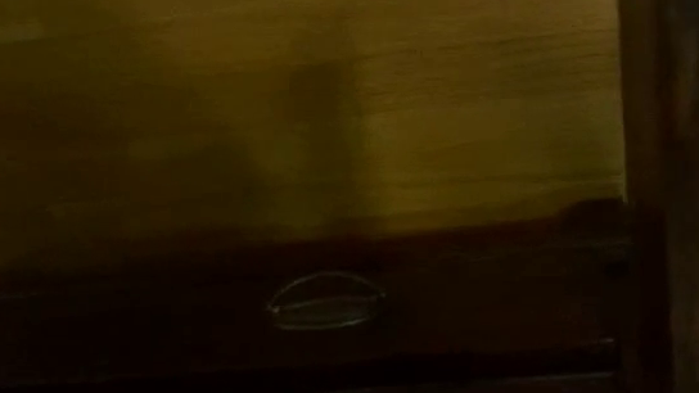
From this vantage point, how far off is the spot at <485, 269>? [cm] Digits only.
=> 81.7
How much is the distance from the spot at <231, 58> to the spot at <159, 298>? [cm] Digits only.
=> 27.5
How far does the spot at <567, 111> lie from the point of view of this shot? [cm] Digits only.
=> 95.7
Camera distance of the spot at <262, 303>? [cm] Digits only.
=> 81.2
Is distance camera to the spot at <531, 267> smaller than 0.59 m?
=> no
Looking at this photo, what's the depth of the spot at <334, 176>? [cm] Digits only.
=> 102.1
